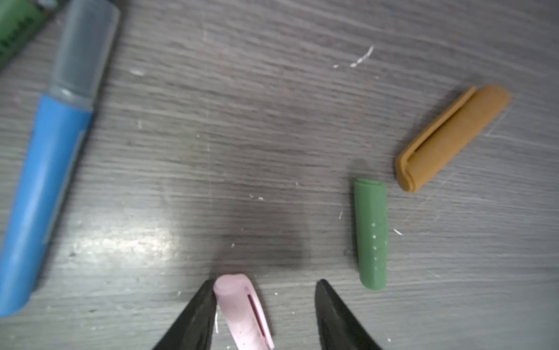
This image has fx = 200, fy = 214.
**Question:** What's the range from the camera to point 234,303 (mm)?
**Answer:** 88

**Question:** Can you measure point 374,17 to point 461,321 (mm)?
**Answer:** 201

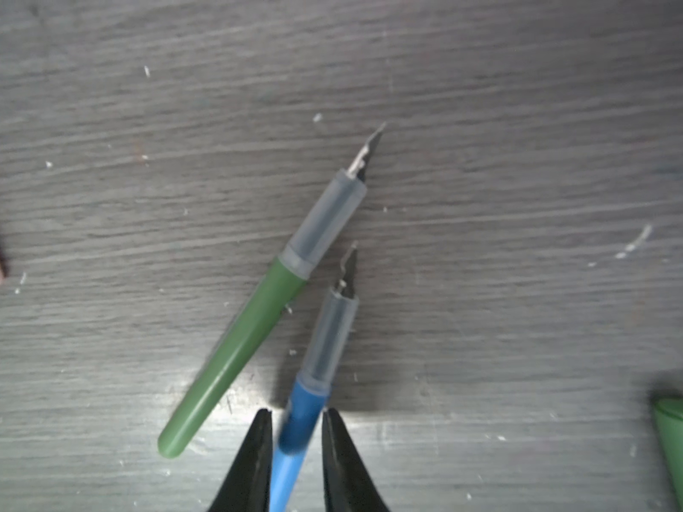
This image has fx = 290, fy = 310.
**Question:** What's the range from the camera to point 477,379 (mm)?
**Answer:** 104

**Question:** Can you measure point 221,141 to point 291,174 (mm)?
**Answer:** 24

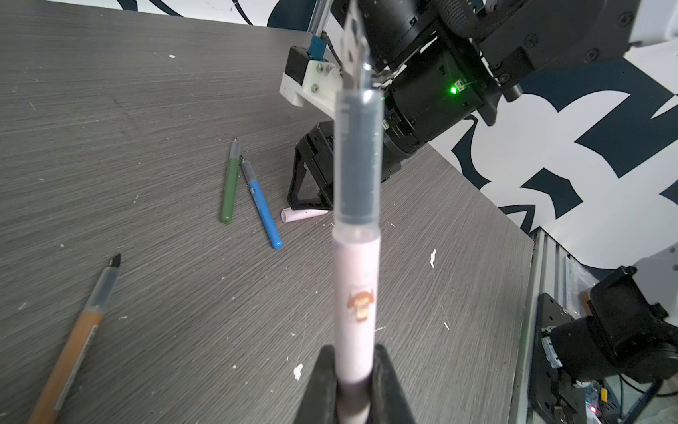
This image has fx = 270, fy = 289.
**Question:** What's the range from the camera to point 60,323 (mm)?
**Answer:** 180

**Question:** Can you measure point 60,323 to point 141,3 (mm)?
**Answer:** 489

